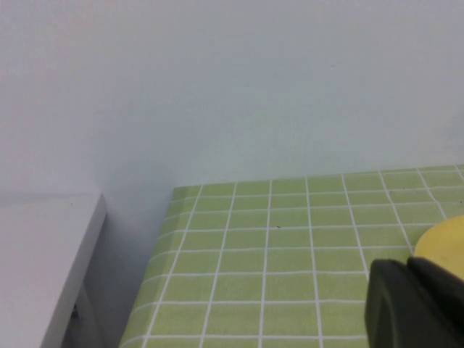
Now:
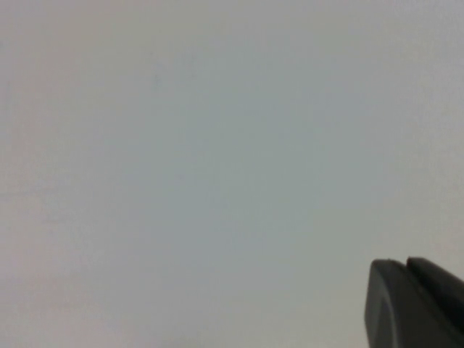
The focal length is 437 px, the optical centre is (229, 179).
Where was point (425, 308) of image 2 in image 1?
on the gripper
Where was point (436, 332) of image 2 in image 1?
on the gripper
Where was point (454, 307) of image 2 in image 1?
on the gripper
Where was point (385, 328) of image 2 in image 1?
on the gripper
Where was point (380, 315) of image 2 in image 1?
on the gripper
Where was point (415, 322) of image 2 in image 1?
on the gripper
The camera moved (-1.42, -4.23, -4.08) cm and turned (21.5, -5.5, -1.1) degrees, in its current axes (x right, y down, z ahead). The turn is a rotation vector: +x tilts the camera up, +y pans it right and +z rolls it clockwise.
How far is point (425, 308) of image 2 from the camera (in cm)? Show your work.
Same point in image 1: it moves with the camera, so can't triangulate
Estimated depth ≈ 8.4 cm
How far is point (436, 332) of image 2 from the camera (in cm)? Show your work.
Same point in image 1: it moves with the camera, so can't triangulate
Estimated depth ≈ 7.6 cm
